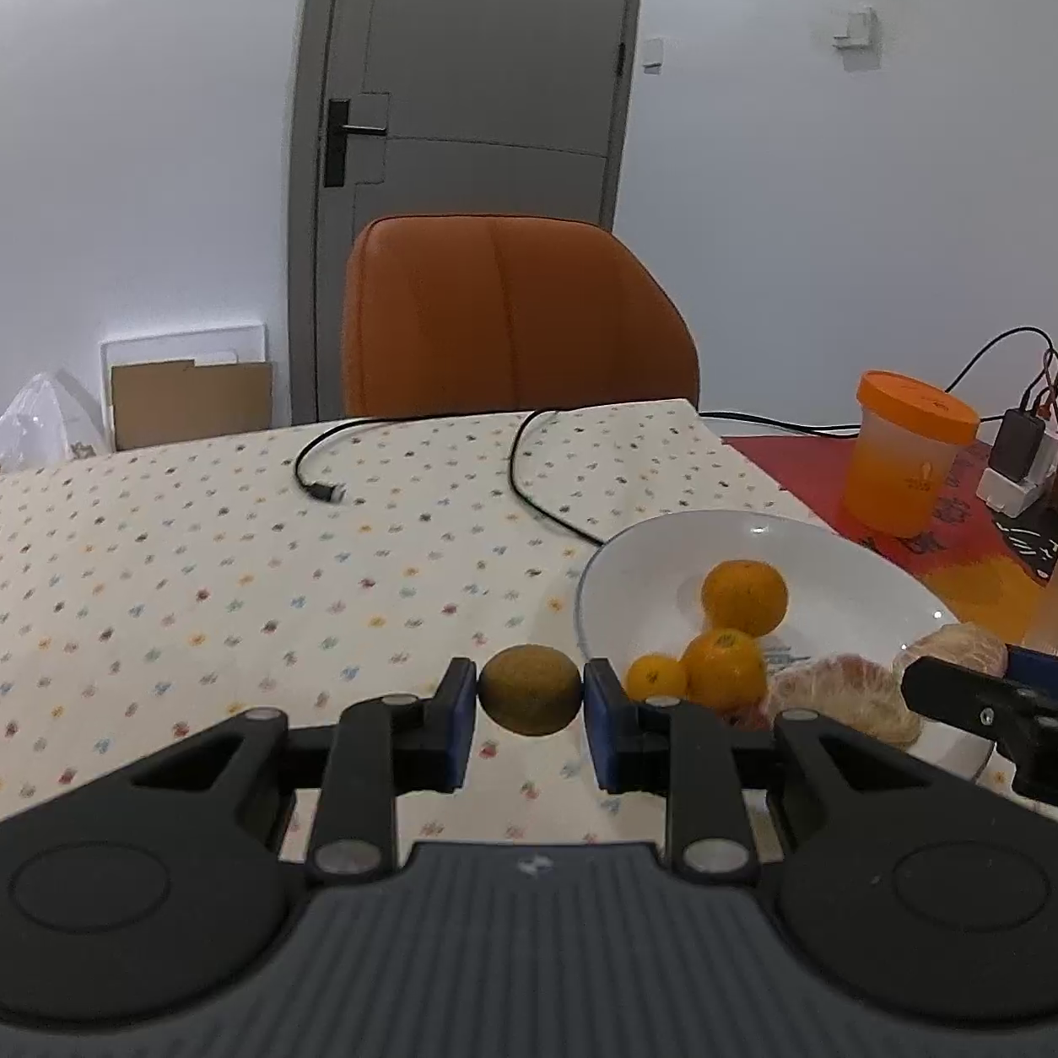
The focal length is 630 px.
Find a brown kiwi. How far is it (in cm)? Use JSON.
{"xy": [528, 688], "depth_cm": 14.0}
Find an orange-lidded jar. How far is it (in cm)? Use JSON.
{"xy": [912, 450], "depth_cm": 39.5}
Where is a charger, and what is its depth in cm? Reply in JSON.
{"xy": [1026, 460], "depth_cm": 48.1}
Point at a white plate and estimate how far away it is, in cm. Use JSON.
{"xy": [818, 542], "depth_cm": 33.4}
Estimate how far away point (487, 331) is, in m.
0.662
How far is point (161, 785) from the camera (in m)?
0.072
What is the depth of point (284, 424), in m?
1.612
